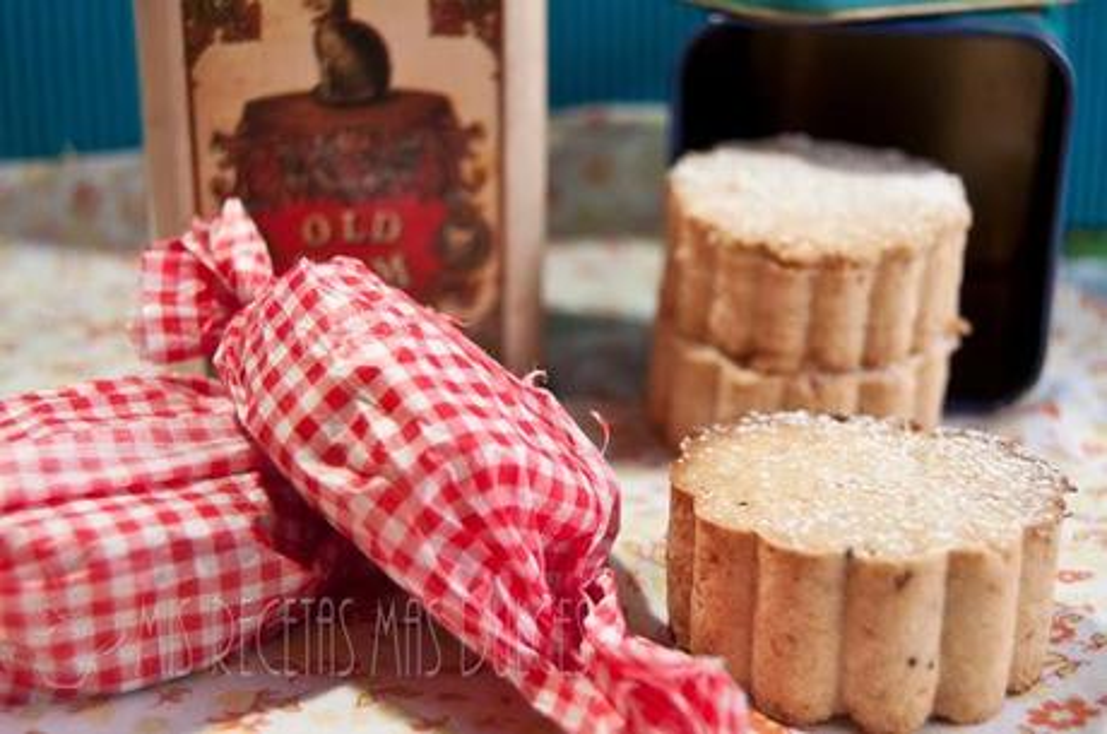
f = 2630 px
i need the depth for the stacked cookie located at <807, 285>
Measure in cm. Digits only. -> 40.2
Does a 8 centimeters opening suffice to grasp the stacked cookie located at <807, 285> across its width? -> Yep
how far away is the dark metal container from the camera in this shot
Measure in cm. Digits only. -> 46.8
